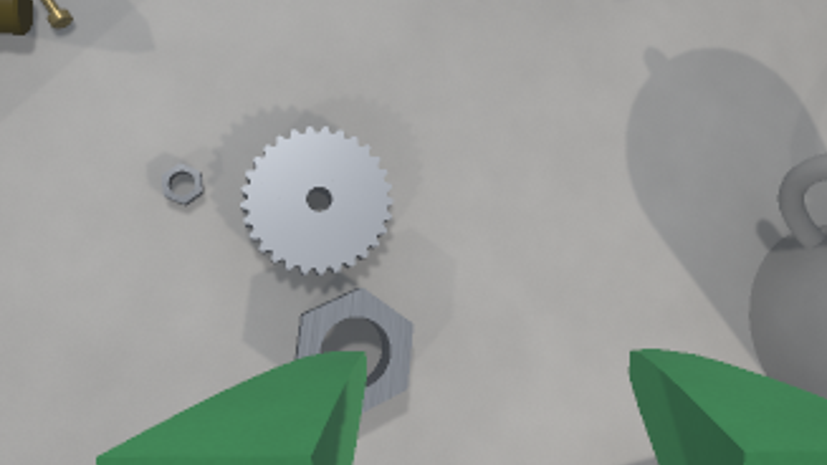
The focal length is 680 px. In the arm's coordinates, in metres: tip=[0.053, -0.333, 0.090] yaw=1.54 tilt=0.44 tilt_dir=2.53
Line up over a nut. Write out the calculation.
Nut: pixel (390, 352)
Going straight down, the gripper lands at: (406, 337)
Offset right in the image ≈ -0.006 m
Offset up in the image ≈ -0.005 m
Image right, in the arm's axes = (cos(yaw), sin(yaw)) = (cos(1.54), sin(1.54)) = (0.031, 1.000)
Image up, in the arm's axes = (-sin(yaw), cos(yaw)) = (-1.000, 0.031)
Move = offset right × image right + offset up × image up = -0.006 × (0.031, 1.000) + (-0.005) × (-1.000, 0.031) = (0.005, -0.006) m
New position = tip + move = (0.053, -0.333) + (0.005, -0.006) = (0.058, -0.339) m
Length of the move = √(0.005² + (-0.006)²) = 0.008 m
Lined up before moving (within 0.02 m)? 0.008 < 0.02, so yes
